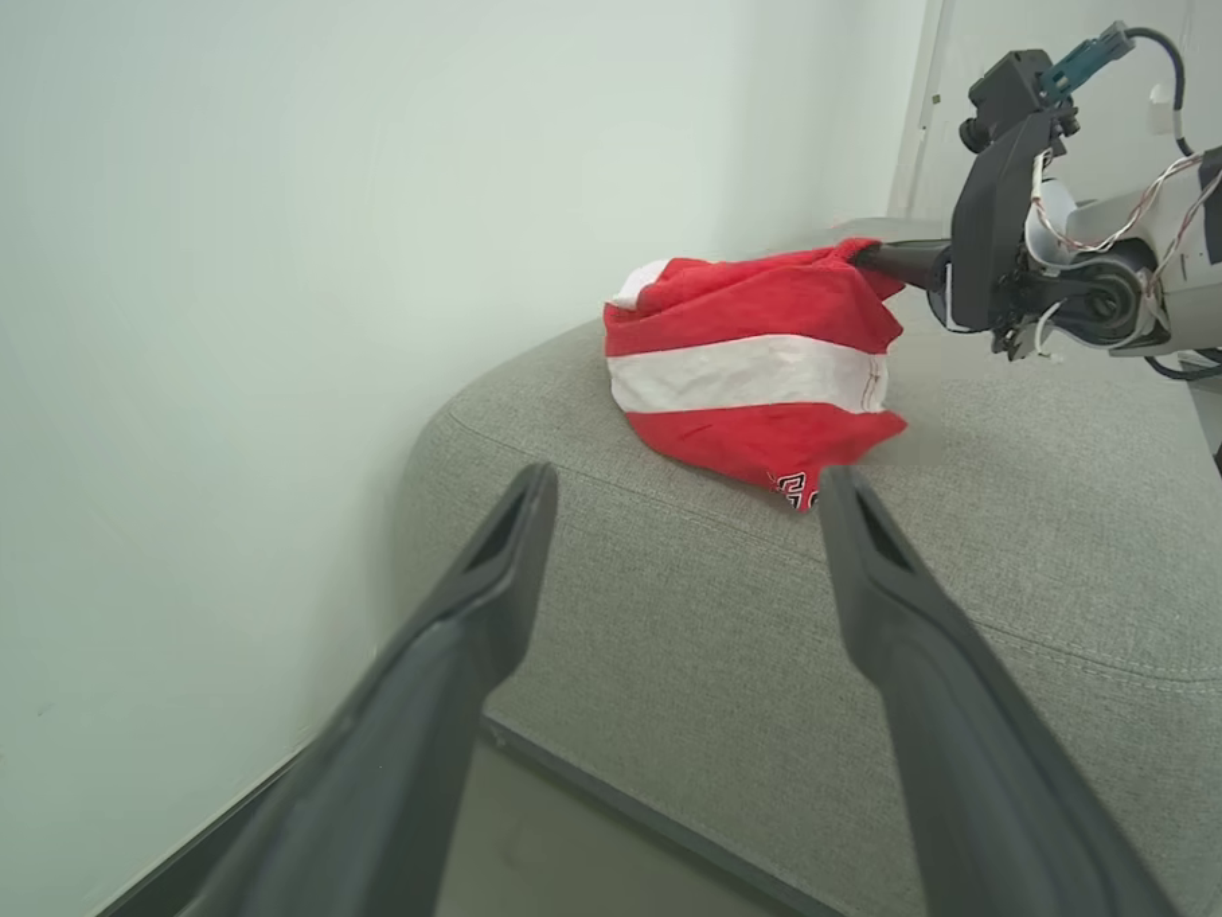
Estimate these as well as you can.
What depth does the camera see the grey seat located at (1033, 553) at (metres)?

Around 0.331 m

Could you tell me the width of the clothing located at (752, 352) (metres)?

Around 0.162 m

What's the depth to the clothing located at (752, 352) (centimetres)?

Around 34.7 cm

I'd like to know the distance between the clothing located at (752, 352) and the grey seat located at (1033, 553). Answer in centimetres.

Around 17.8 cm

